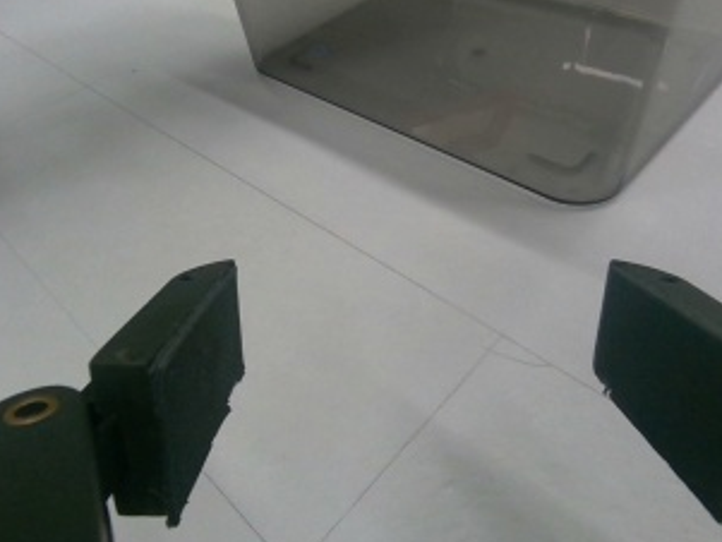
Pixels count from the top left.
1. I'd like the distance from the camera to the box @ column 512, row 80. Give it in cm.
Roughly 18.3cm.
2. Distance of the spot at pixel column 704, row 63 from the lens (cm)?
Approximately 19.9cm.
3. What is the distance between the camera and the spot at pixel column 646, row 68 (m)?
Maybe 0.153m.
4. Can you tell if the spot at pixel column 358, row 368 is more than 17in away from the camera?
no
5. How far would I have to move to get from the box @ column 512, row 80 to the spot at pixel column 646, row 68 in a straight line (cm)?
Estimated: 4.4cm.
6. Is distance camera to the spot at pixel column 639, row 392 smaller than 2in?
no
